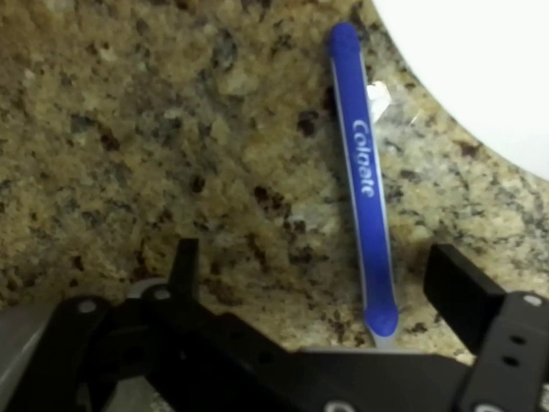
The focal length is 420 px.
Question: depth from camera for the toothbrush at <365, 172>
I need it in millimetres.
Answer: 139 mm

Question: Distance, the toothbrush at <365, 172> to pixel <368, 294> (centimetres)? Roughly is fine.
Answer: 5 cm

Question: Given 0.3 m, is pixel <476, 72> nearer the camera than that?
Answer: yes

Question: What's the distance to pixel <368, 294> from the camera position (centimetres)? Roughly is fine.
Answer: 15 cm

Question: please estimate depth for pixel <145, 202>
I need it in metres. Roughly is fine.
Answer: 0.16 m

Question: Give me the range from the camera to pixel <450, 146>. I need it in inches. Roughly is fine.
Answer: 6 in

